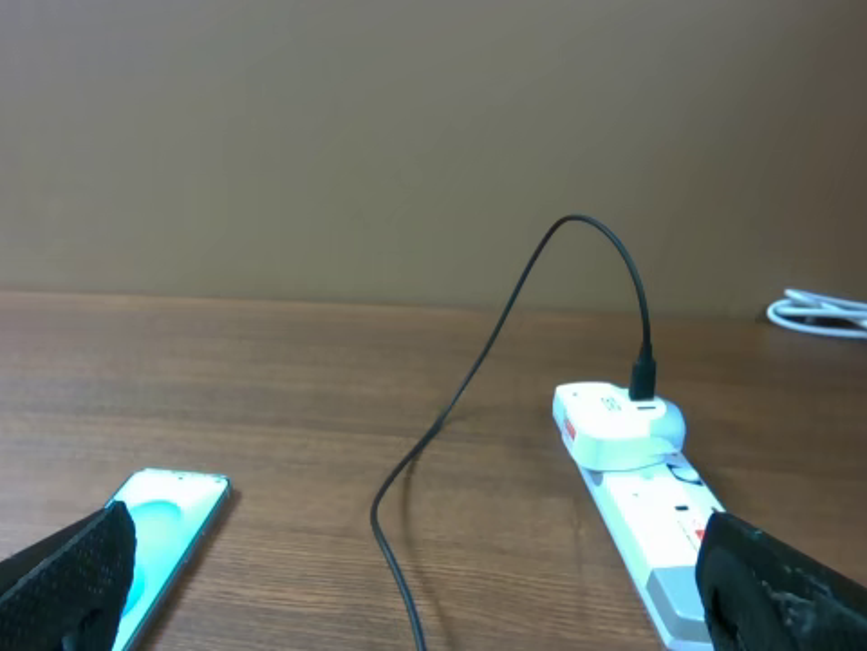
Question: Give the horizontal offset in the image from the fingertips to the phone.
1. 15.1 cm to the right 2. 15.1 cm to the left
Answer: 2. 15.1 cm to the left

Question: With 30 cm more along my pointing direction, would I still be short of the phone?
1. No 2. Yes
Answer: 1. No

